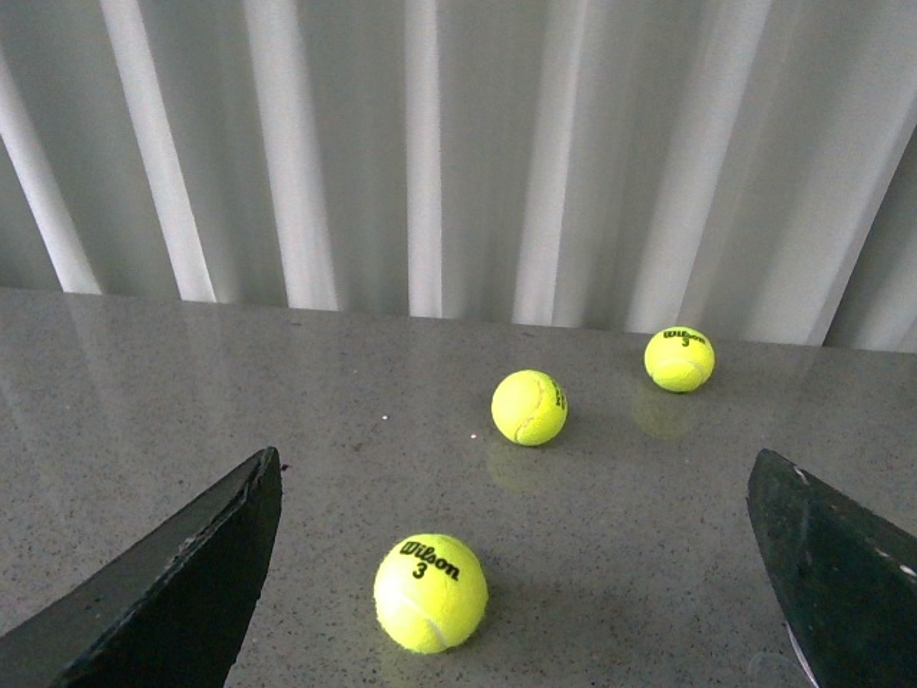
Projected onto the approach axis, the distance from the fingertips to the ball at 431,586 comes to 0.137 m.
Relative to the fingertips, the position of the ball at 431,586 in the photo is lower.
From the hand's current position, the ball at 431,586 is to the left.
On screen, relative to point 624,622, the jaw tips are higher.
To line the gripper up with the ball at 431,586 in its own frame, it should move 0.023 m to the left and 0.209 m down.
